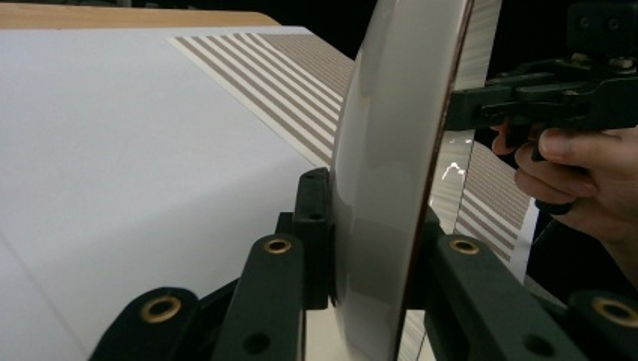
### distance the spot at pixel x=200, y=318 and the spot at pixel x=354, y=218
In centimetres, please. Tell me briefly.
About 3.7 cm, straight-line.

### Is distance camera to the spot at pixel x=151, y=307 smaller than 4 cm? Return a boolean.
False

### Is the spot at pixel x=89, y=307 out past 10 cm from the camera? Return a boolean.
True

### is the spot at pixel x=578, y=80 behind the spot at pixel x=379, y=331 depth-wise
Return a boolean.
True

### what is distance of the spot at pixel x=354, y=218 to the camera
In centimetres, please. Tell me briefly.
Approximately 7.3 cm.

### How far from the spot at pixel x=379, y=331 is the spot at pixel x=578, y=80, in centimetres? Answer in a sentence.
That's roughly 22.0 cm.

### distance camera the spot at pixel x=200, y=318
In centimetres, please. Tell me briefly.
Looks like 6.1 cm.

